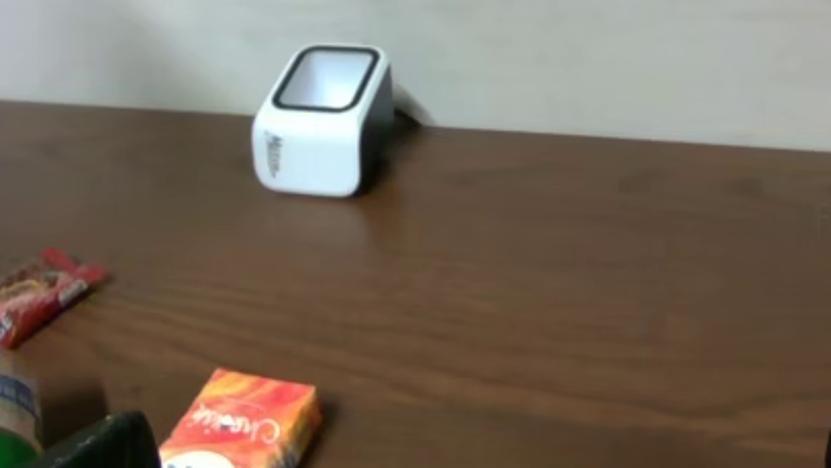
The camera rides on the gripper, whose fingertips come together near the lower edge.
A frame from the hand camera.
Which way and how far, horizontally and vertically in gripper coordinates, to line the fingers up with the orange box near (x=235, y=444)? The sideways and vertical offset from the gripper's axis to the orange box near (x=235, y=444) is 4.0in to the left and 5.0in down.
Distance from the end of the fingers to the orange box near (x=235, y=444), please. The straight-line distance between the gripper tips and the orange box is 8.4in.
